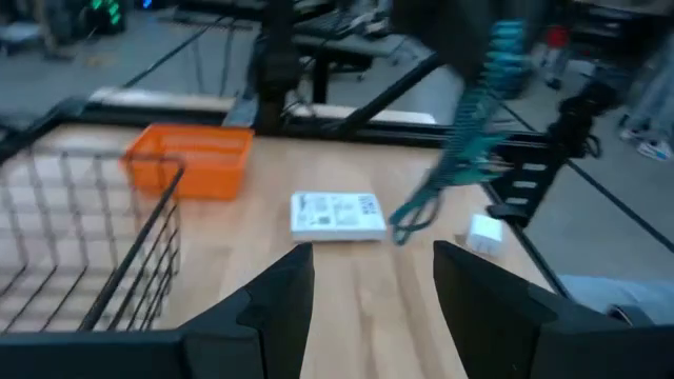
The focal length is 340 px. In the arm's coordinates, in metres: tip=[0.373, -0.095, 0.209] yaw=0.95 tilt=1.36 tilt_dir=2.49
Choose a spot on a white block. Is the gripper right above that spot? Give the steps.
White block: at (486, 233)
Going straight down, the gripper lands: below the picture
Gap right in the picture ≈ 0.193 m
Gap up in the picture ≈ 0.250 m
Picture right, in the arm's axes = (cos(yaw), sin(yaw)) = (cos(0.95), sin(0.95)) = (0.582, 0.813)
Picture up, in the arm's axes = (-sin(yaw), cos(yaw)) = (-0.813, 0.582)
Move = gap right × picture right + gap up × picture up = 0.193 × (0.582, 0.813) + 0.250 × (-0.813, 0.582) = (-0.091, 0.302) m
Goal = tip + move = (0.373, -0.095) + (-0.091, 0.302) = (0.282, 0.207) m
Distance to move = √((-0.091)² + 0.302²) = 0.315 m
Lined up (within 0.02 m)? 0.315 ≥ 0.02, so no
